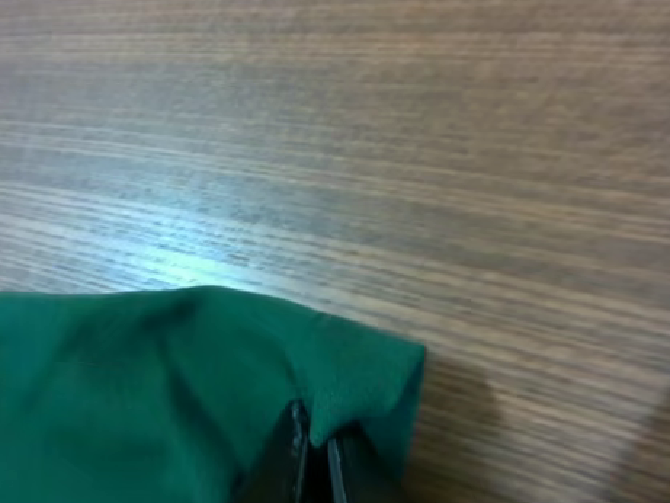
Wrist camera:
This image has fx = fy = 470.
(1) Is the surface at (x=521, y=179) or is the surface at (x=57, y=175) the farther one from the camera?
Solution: My answer is the surface at (x=57, y=175).
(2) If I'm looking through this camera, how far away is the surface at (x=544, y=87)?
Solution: Roughly 11.7 cm.
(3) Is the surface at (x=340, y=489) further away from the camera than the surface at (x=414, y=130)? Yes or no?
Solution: No
